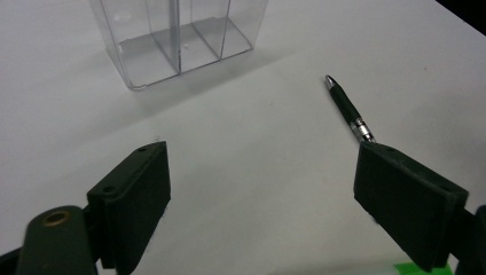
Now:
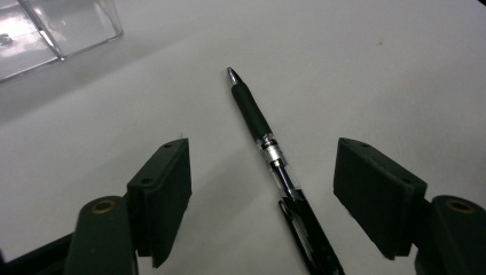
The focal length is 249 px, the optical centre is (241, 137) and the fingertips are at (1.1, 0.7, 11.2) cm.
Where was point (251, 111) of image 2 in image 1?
[346, 103]
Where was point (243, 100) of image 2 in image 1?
[340, 96]
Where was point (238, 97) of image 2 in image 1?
[336, 95]
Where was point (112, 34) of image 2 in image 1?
[248, 47]
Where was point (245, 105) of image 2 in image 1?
[342, 100]
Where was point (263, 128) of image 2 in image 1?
[355, 114]
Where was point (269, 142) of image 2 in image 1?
[360, 123]
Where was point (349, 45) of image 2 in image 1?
[403, 68]
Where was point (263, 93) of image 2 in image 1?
[350, 94]
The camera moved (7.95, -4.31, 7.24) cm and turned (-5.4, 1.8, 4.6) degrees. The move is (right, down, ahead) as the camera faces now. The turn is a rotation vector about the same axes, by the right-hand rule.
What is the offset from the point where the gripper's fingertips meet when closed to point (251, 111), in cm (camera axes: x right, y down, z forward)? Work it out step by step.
Same point in image 1: (346, 103)
Lens distortion: small
Without the rotation = (346, 103) rotated by (5.4, -1.8, -4.6) degrees = (335, 71)
Shift in x = 335 − 251 = 84 px
Pixels from centre = 335 − 241 = 94 px
Depth = (focal length × move right − pixels from centre × move ahead) / shift = (249 × 7.95 − 94 × 7.24) / 84 = (1979.55 − 680.56) / 84 = 1298.99 / 84 = 15.5 cm
Right of the camera = (x − centre x) × depth / focal length = (251 − 241) × 15.5 / 249 = 0.6 cm
Down from the camera = (y − centre y) × depth / focal length = (111 − 137) × 15.5 / 249 = -1.6 cm
Offset = (right, down, depth) − fingertips = (0.6, -1.6, 15.5) − (1.1, 0.7, 11.2) = (-0.5, -2.3, 4.3) cm
Between the fingers? no
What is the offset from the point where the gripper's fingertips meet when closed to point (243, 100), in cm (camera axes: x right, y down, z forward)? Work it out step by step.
Same point in image 1: (340, 96)
Lens distortion: small
Without the rotation = (340, 96) rotated by (5.4, -1.8, -4.6) degrees = (329, 64)
Shift in x = 329 − 243 = 86 px
Pixels from centre = 329 − 241 = 88 px
Depth = (focal length × move right − pixels from centre × move ahead) / shift = (249 × 7.95 − 88 × 7.24) / 86 = (1979.55 − 637.12) / 86 = 1342.43 / 86 = 15.6 cm
Right of the camera = (x − centre x) × depth / focal length = (243 − 241) × 15.6 / 249 = 0.1 cm
Down from the camera = (y − centre y) × depth / focal length = (100 − 137) × 15.6 / 249 = -2.3 cm
Offset = (right, down, depth) − fingertips = (0.1, -2.3, 15.6) − (1.1, 0.7, 11.2) = (-1.0, -3.0, 4.4) cm
Between the fingers? no
